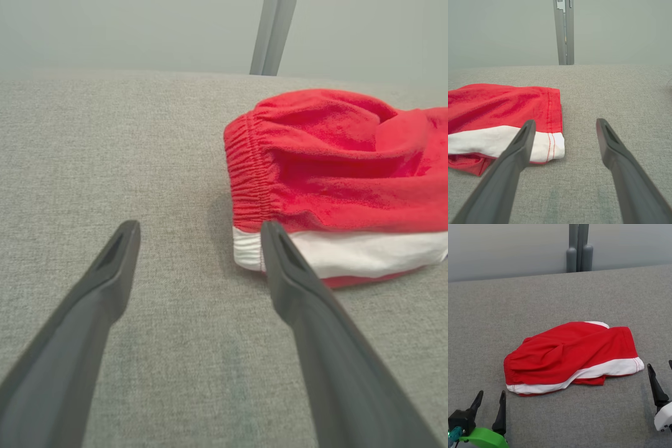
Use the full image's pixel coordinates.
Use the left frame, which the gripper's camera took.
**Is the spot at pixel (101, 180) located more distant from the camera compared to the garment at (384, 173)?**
Yes

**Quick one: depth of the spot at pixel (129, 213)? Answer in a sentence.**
As far as I can tell, the spot at pixel (129, 213) is 7.2 inches from the camera.

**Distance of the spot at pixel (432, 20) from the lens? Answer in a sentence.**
The estimated depth of the spot at pixel (432, 20) from the camera is 28.6 inches.

